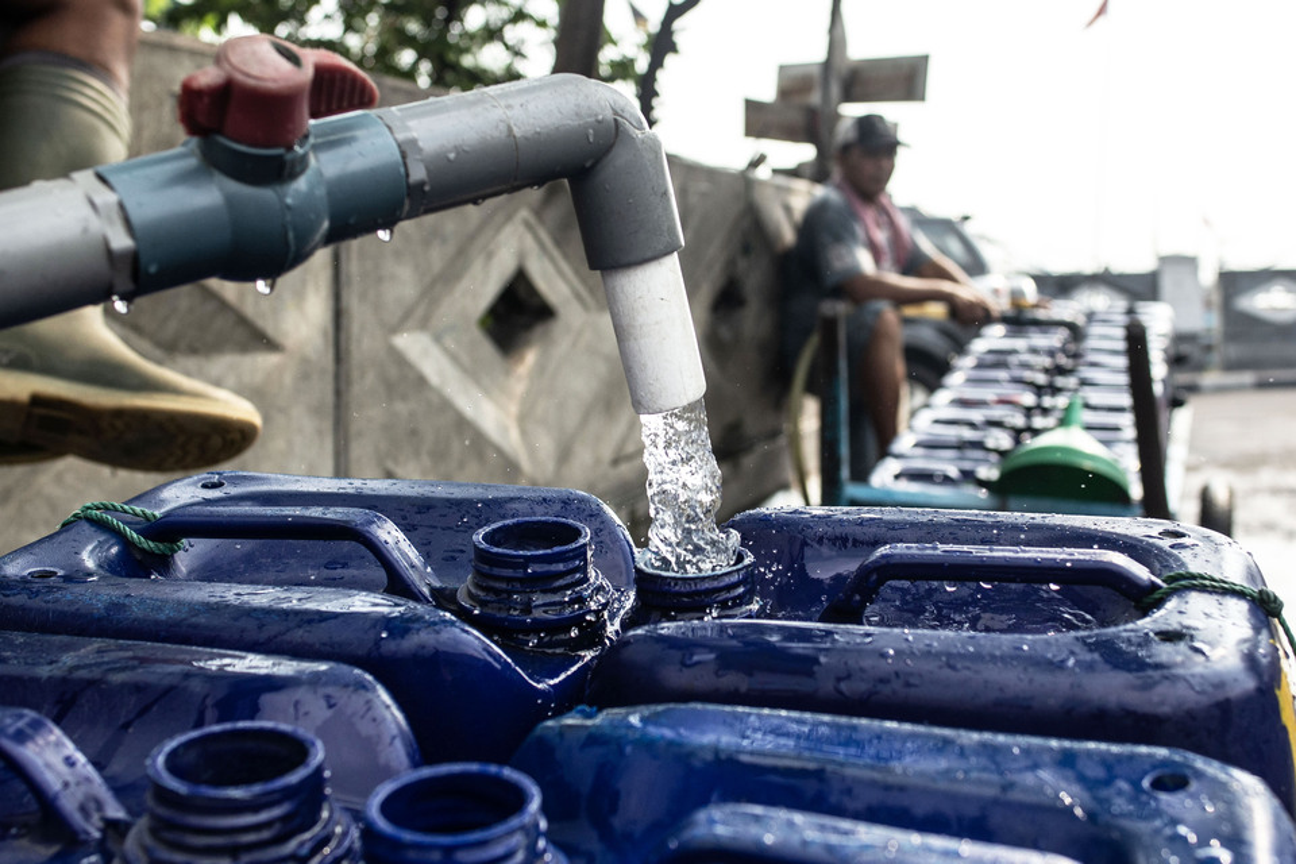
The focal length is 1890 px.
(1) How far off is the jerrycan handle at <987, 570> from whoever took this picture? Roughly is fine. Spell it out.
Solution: Eighty-three centimetres
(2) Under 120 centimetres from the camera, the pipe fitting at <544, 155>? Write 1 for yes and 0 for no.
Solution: 1
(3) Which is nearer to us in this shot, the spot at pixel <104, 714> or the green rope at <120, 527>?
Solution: The spot at pixel <104, 714>
